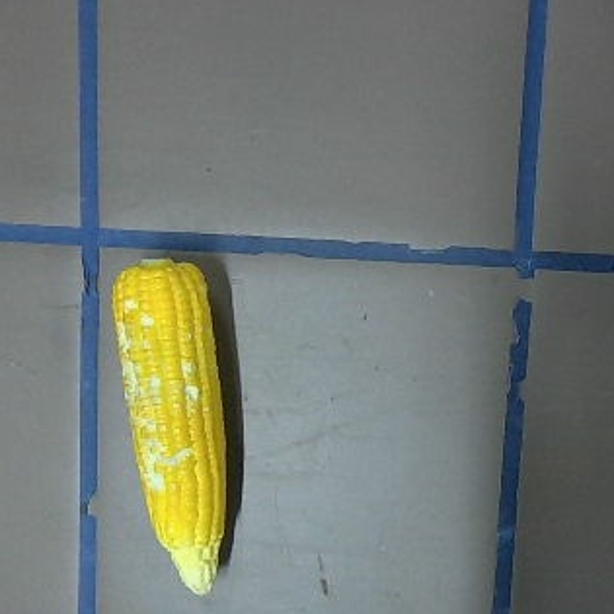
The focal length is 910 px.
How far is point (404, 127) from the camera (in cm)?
47.7
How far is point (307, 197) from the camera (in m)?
0.485
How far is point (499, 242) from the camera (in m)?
0.485
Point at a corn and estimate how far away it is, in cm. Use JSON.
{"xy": [162, 320], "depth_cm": 46.0}
